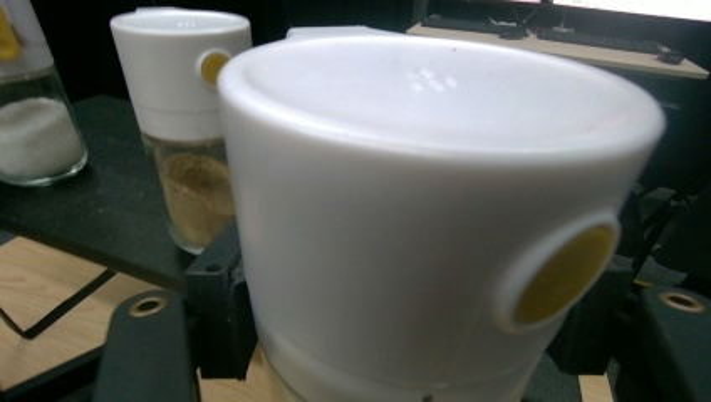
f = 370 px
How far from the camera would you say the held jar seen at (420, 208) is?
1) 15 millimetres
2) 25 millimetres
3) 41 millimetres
3) 41 millimetres
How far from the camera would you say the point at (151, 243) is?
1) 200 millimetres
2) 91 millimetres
1) 200 millimetres
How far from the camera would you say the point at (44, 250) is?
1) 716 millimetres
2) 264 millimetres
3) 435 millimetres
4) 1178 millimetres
3) 435 millimetres
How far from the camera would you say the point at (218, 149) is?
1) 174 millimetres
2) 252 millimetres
1) 174 millimetres
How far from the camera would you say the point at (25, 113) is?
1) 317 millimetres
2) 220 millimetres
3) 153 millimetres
2) 220 millimetres
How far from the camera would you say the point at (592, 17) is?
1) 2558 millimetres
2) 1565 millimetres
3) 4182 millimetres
2) 1565 millimetres
